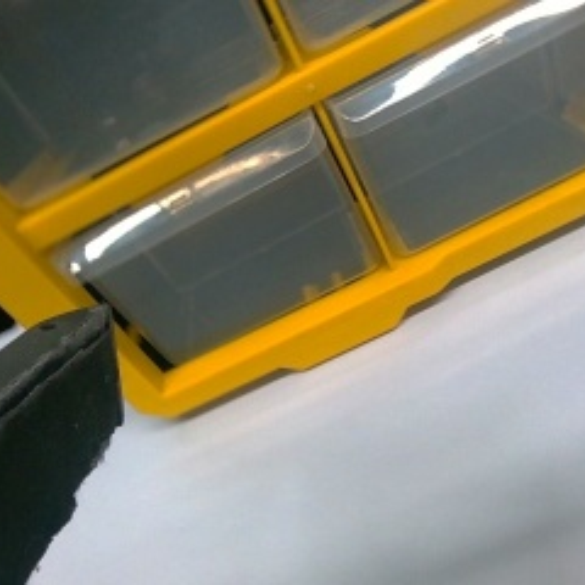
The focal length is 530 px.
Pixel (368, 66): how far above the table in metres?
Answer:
0.111 m.
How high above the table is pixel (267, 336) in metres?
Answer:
0.024 m.
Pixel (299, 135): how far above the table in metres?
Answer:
0.102 m.
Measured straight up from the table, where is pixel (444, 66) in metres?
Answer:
0.100 m.
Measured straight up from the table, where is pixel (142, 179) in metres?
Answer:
0.114 m.
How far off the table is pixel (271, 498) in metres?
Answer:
0.000 m.
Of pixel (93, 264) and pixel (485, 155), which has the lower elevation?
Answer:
Pixel (485, 155).
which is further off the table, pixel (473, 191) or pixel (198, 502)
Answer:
Pixel (473, 191).
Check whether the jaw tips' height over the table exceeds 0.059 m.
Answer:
Yes.
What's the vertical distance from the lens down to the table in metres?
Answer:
0.170 m.
